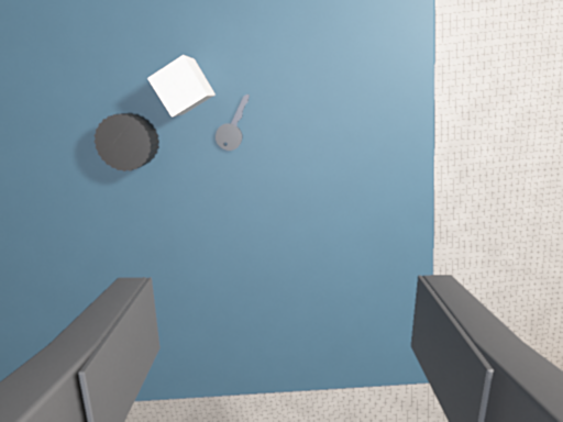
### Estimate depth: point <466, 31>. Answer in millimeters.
Around 976 millimeters.

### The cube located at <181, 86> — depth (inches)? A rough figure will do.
Looks like 13 inches.

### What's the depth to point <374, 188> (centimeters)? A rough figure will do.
Maybe 39 centimeters.

